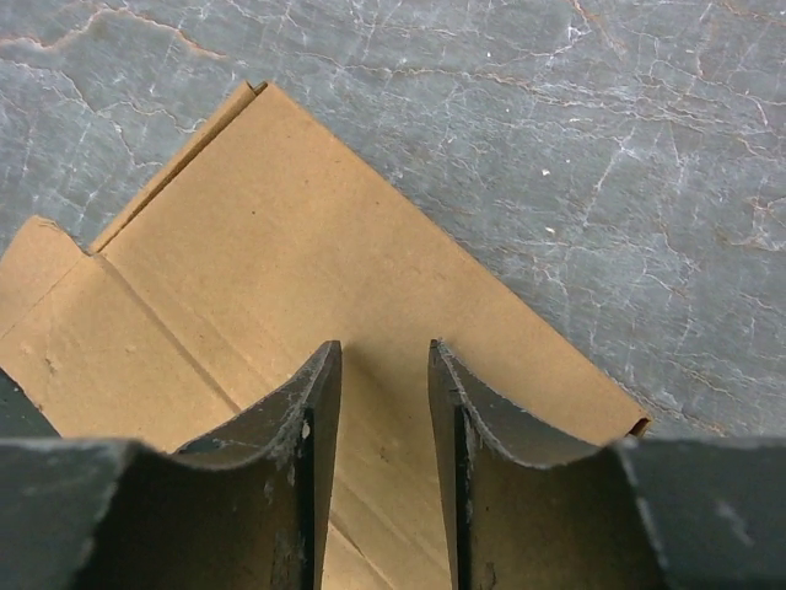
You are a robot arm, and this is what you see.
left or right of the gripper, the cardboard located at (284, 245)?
left

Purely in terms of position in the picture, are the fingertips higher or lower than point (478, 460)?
higher

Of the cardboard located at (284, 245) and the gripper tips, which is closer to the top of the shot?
the cardboard located at (284, 245)

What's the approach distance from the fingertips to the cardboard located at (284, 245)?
1.6 in

